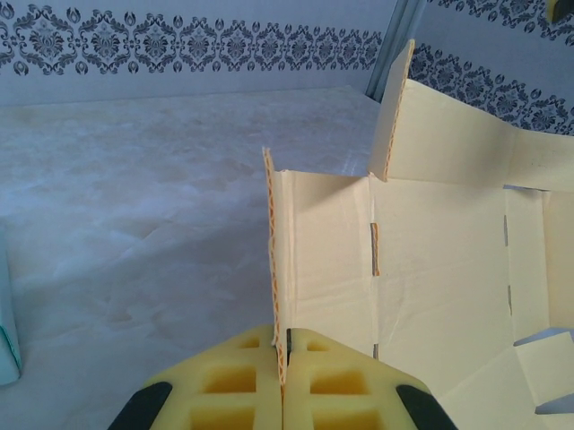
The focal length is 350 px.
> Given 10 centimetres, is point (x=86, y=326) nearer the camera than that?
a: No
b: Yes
a: No
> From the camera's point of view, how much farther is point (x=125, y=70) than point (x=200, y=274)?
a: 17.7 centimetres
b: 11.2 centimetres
a: 17.7 centimetres
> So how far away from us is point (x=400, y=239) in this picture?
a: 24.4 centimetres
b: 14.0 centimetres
b: 14.0 centimetres
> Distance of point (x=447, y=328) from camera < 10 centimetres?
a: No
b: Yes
a: No
